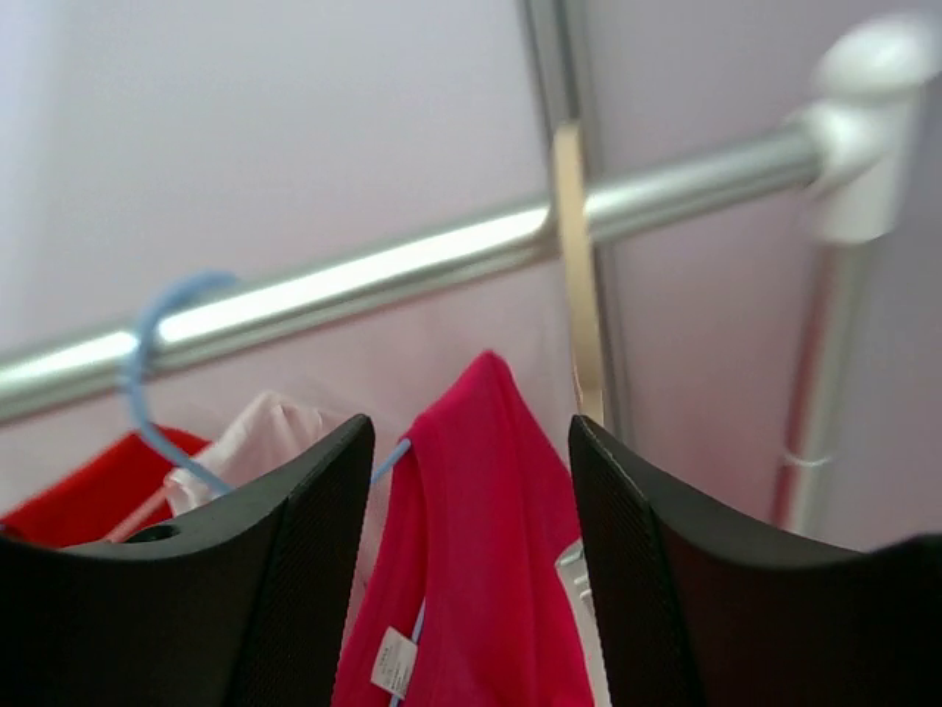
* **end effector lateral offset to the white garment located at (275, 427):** 5.2 in left
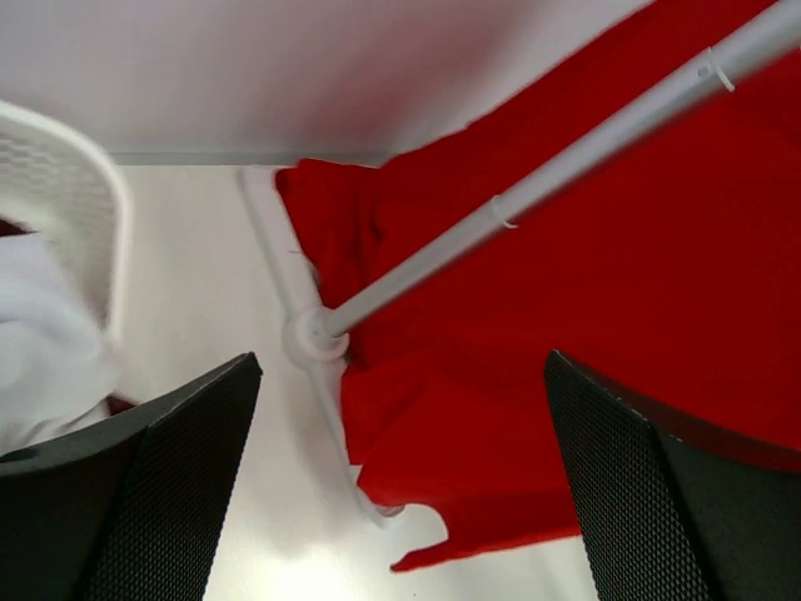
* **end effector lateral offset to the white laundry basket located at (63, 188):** 10.1 in left
